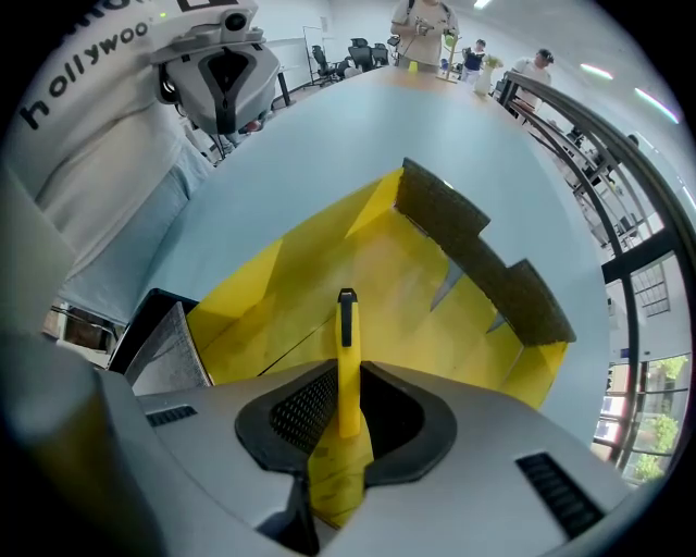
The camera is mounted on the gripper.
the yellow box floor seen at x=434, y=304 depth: 12.9cm.
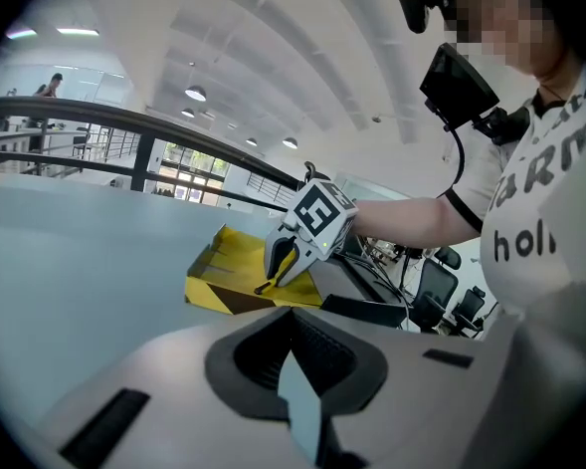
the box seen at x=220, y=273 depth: 24.5cm.
